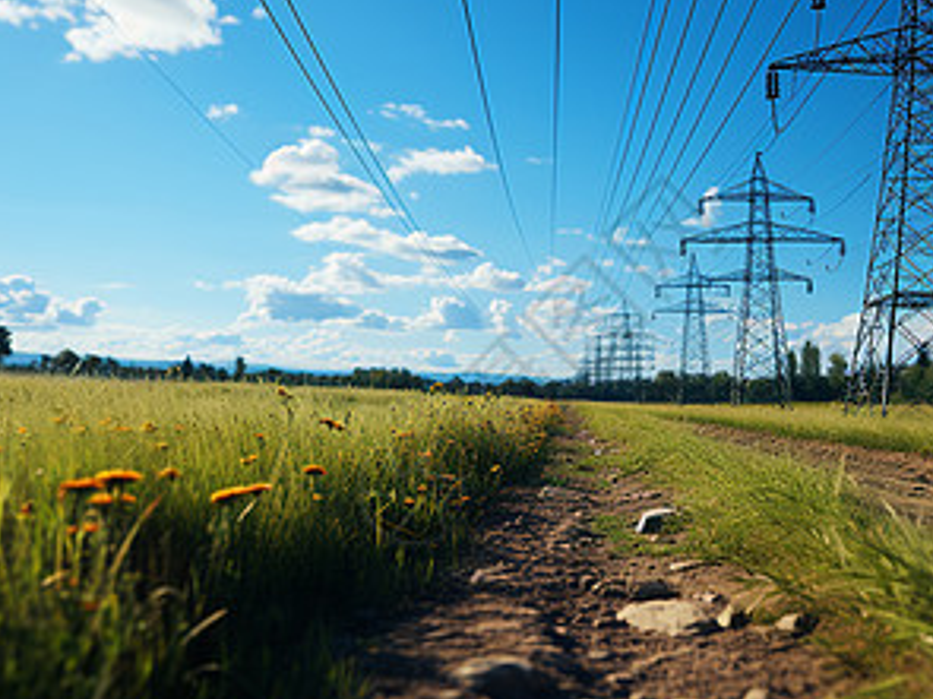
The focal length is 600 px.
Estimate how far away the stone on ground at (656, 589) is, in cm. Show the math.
Edges: (630, 595), (677, 591)
Real span ≈ 27.5 cm
Span in pixels = √((677 − 630)² + (595 − 591)²) = 47 px
Depth = focal length × real span / span in pixels = 600 × 27.5 / 47 = 351.1 cm
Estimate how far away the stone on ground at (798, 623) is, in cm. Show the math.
Edges: (773, 624), (817, 624)
Real span ≈ 19.9 cm
Span in pixels = 817 − 773 = 44 px
Depth = focal length × real span / span in pixels = 600 × 19.9 / 44 = 271.4 cm
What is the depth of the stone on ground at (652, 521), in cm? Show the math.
Edges: (636, 520), (673, 517)
Real span ≈ 31.0 cm
Span in pixels = √((673 − 636)² + (520 − 517)²) = 37 px
Depth = focal length × real span / span in pixels = 600 × 31.0 / 37 = 502.7 cm
